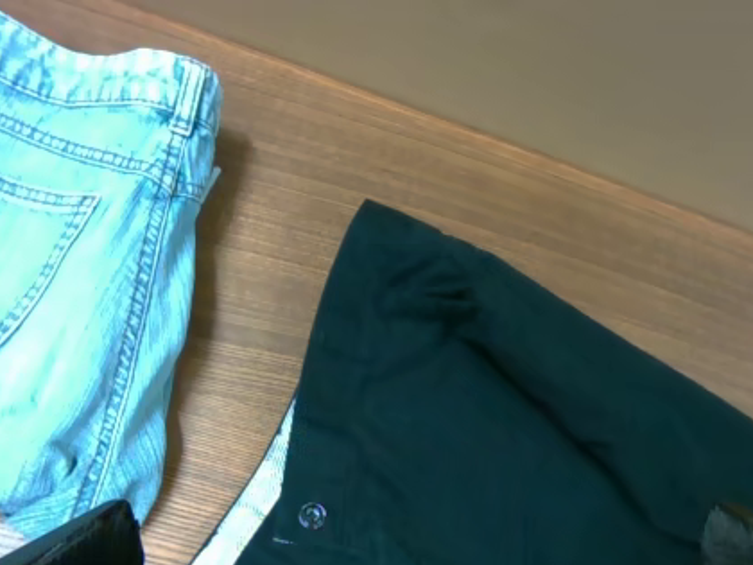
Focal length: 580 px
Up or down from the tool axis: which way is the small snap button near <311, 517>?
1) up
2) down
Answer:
2
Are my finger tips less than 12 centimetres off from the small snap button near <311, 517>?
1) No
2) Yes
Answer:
1
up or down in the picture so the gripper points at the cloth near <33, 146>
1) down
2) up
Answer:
2
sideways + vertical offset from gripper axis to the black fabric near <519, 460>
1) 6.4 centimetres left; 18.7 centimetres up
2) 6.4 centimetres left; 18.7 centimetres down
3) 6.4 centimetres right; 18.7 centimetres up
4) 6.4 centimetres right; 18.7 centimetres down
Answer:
4
